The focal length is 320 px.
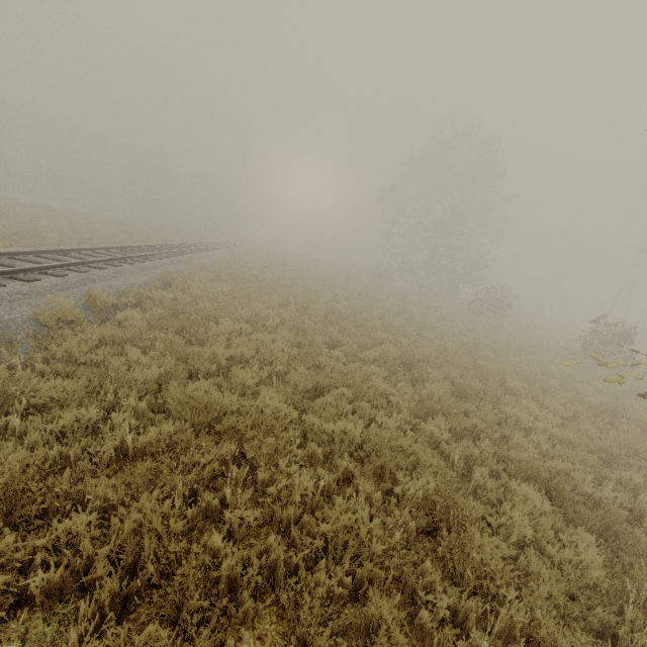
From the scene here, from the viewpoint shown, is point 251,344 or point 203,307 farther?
point 203,307

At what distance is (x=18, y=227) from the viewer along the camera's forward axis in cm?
1597

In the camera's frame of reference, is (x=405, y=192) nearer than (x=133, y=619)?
No

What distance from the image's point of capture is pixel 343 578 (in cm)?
312

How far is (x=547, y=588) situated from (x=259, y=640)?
275cm

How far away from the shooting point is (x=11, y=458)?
2.95 m

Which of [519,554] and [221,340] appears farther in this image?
[221,340]

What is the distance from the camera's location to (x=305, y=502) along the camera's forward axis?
4.12 metres

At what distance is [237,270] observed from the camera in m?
21.1

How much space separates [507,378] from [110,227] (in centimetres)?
3240

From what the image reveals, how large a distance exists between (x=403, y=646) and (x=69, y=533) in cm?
309

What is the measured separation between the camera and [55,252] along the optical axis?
11602mm

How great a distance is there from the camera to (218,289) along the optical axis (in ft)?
46.1

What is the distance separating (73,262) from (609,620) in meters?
13.8

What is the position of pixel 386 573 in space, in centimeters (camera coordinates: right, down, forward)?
(67, 265, 343)

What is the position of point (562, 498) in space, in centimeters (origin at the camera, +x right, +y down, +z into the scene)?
(379, 278, 513)

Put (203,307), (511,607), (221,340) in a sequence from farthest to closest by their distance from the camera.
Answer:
(203,307) > (221,340) > (511,607)

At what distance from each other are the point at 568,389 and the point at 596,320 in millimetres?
10463

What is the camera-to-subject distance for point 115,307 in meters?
8.84

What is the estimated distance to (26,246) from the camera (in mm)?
12984

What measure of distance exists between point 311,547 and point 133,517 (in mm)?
1792

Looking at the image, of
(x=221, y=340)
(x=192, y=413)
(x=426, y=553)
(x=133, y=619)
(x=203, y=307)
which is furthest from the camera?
(x=203, y=307)
